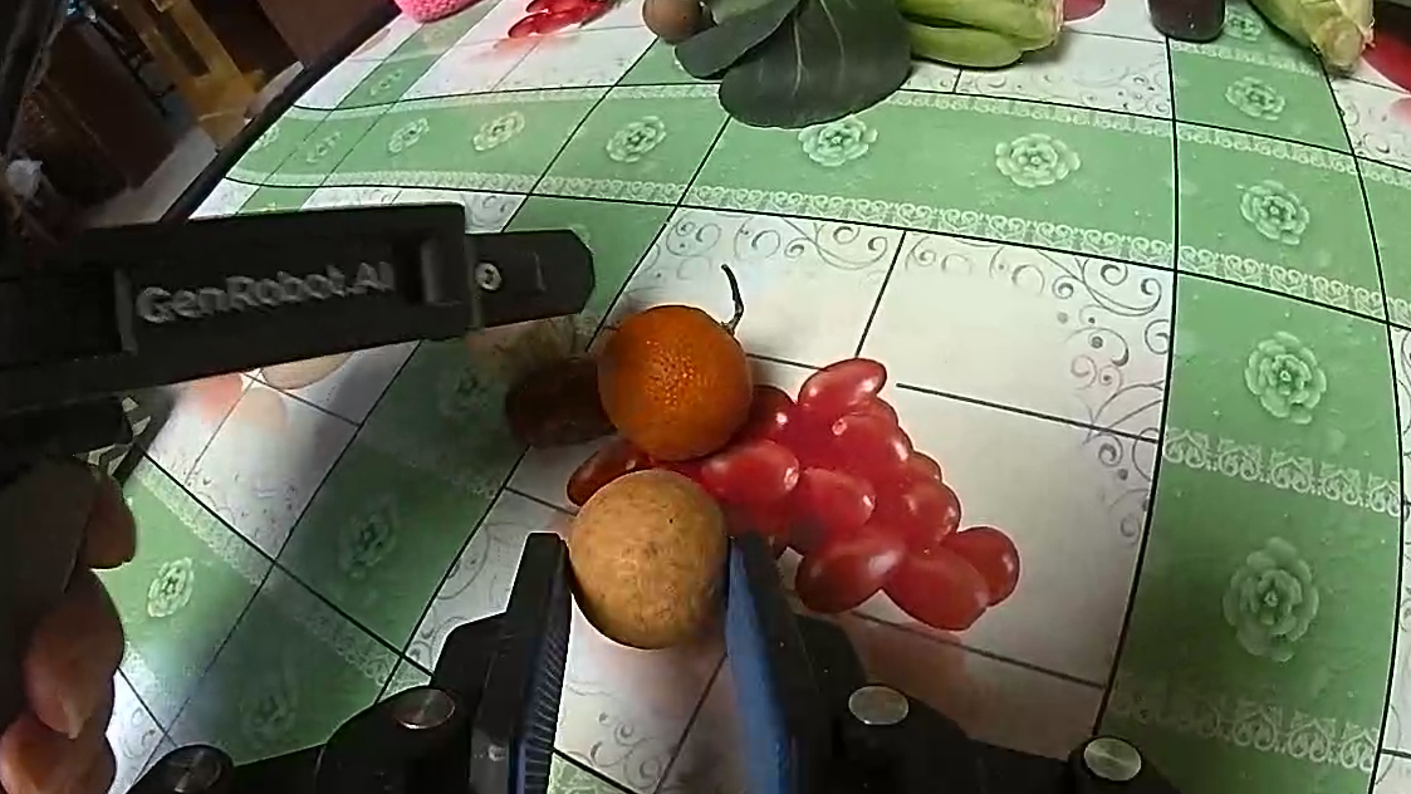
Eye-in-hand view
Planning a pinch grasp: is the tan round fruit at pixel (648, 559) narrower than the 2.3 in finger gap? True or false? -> true
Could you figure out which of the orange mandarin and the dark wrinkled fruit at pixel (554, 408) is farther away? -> dark wrinkled fruit
